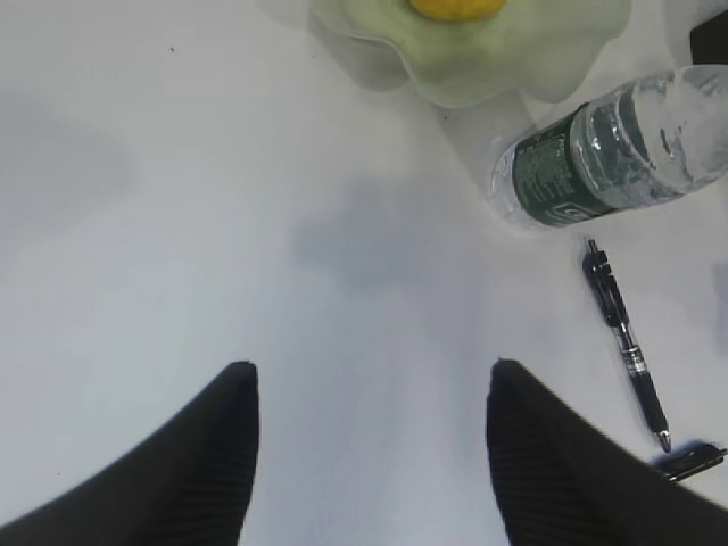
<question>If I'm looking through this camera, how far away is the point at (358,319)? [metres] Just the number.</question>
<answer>0.317</answer>
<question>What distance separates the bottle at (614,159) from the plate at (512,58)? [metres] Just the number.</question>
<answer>0.125</answer>
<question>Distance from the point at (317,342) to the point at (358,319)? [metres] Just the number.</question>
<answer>0.027</answer>
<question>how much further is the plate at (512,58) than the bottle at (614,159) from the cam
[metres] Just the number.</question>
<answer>0.093</answer>
